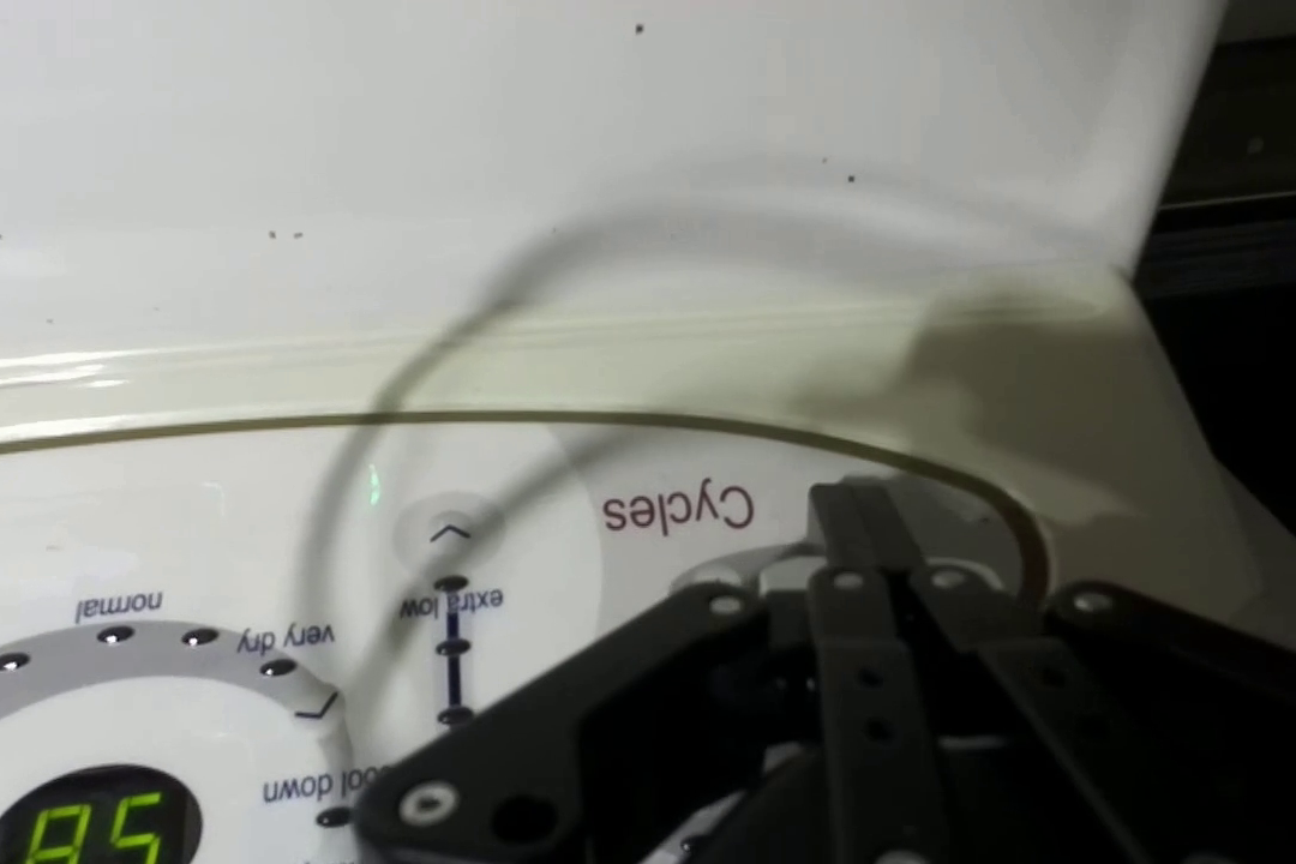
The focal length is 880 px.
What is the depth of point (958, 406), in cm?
19.7
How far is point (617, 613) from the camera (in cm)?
17.0
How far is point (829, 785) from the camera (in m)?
0.080
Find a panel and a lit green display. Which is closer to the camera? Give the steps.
Panel: at (499, 462), depth ≈ 18.3 cm
Lit green display: at (95, 828), depth ≈ 14.7 cm
Depths: 14.7 < 18.3
Closer: lit green display
